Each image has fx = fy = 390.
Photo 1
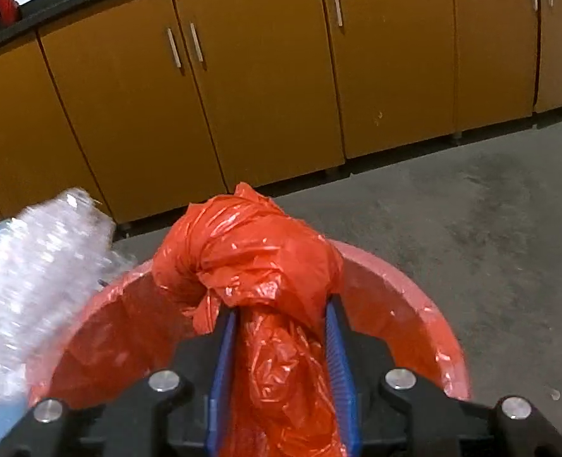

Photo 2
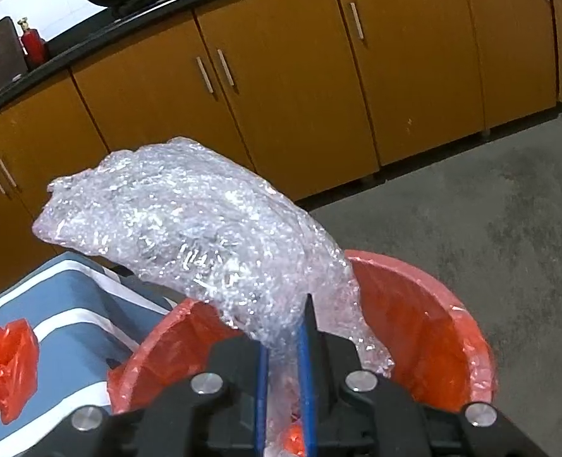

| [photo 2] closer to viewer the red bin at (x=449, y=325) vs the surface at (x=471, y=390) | The surface at (x=471, y=390) |
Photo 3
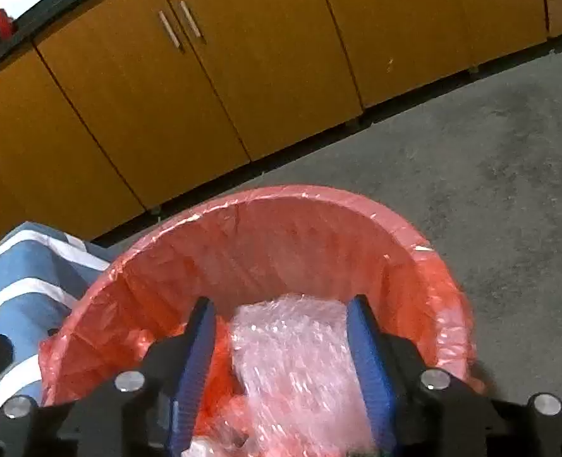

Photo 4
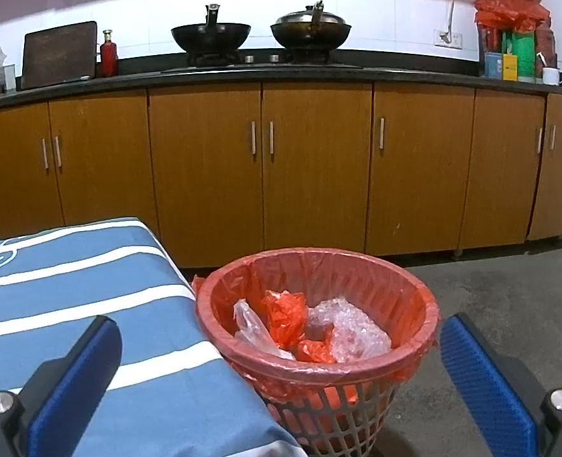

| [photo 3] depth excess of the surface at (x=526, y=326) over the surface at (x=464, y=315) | 41 cm |
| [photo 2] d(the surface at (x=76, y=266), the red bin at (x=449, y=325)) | 48 cm |
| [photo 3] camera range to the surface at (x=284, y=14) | 90 cm |
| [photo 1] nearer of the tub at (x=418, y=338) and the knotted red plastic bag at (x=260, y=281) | The knotted red plastic bag |
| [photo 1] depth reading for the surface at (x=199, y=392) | 8 cm |
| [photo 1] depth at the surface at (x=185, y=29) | 87 cm |
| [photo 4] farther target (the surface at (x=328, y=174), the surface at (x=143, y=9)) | The surface at (x=143, y=9) |
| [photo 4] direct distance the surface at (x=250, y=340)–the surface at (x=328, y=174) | 101 cm |
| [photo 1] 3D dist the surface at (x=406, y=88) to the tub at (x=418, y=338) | 102 cm |
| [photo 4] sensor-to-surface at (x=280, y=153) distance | 129 cm |
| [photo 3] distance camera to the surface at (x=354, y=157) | 111 cm |
